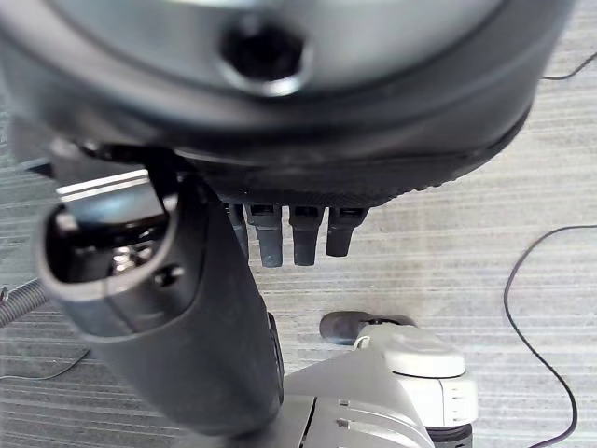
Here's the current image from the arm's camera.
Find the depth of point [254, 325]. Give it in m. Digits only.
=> 0.084
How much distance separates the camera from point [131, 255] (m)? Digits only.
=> 0.055
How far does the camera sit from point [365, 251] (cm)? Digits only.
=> 64.2
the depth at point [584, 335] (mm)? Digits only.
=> 552
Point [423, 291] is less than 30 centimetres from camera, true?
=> No.
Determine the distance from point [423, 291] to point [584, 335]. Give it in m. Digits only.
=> 0.311
